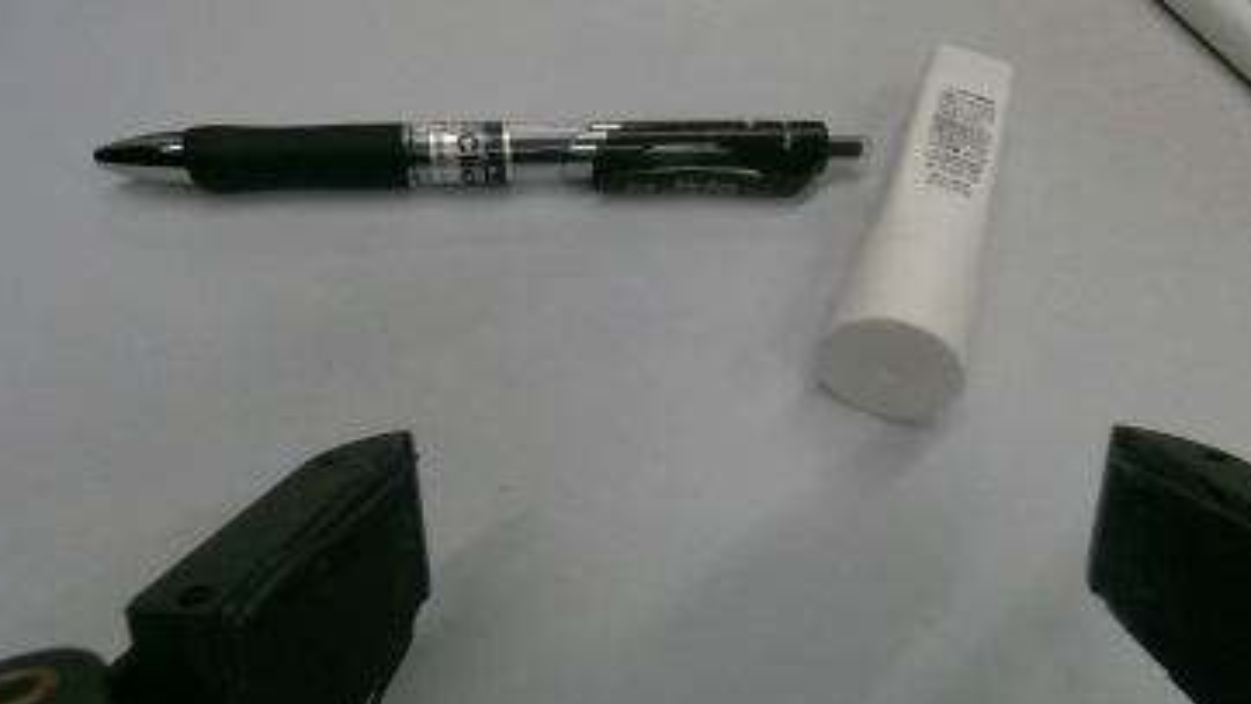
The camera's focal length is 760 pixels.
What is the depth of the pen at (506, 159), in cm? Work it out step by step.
Physical size ≈ 13.9 cm
Edge pixels: (98, 159), (826, 159)
Apparent size = 826 − 98 = 728 px
Distance = focal length × physical size / apparent size = 760 × 13.9 / 728 = 14.5 cm
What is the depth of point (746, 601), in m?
0.12
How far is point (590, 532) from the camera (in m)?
0.12
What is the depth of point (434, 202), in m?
0.15
